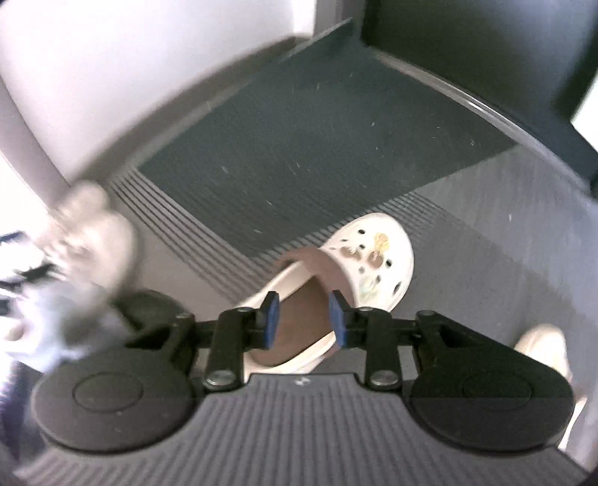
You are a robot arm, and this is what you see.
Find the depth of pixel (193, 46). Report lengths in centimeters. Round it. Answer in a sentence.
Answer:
Pixel (193, 46) has a depth from the camera of 41 centimeters.
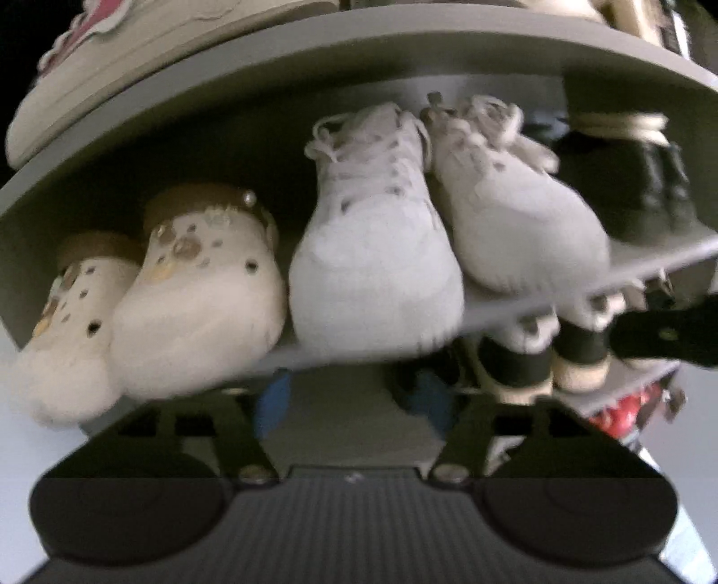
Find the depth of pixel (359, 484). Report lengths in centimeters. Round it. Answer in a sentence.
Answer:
Pixel (359, 484) has a depth from the camera of 6 centimeters.
